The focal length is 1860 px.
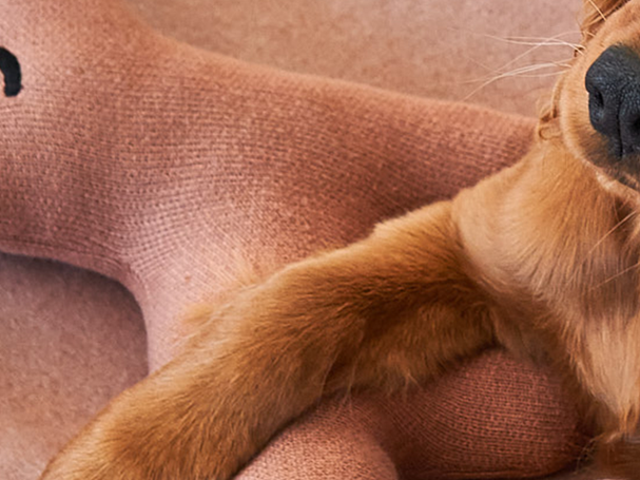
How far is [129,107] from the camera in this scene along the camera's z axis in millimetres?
2722

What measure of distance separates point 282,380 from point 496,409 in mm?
339

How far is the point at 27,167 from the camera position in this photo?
106 inches

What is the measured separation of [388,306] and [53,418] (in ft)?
1.78

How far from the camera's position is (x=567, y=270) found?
8.03ft

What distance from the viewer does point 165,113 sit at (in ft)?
8.95

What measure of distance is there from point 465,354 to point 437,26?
3.03ft

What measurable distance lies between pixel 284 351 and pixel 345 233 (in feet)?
1.38

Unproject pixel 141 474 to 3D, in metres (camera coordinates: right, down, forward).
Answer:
(-0.21, 0.28, 2.33)

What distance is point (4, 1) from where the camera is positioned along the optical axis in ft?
9.49

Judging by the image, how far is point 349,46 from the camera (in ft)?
10.8

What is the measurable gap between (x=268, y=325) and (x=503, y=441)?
1.25ft

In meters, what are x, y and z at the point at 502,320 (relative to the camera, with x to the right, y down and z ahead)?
(0.26, 0.11, 2.60)

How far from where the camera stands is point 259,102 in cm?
276

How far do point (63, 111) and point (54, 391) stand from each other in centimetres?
41

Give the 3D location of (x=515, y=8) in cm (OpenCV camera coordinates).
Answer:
(35, -42, 335)

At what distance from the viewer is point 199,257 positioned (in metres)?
2.69

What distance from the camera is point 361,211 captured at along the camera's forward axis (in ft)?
9.24
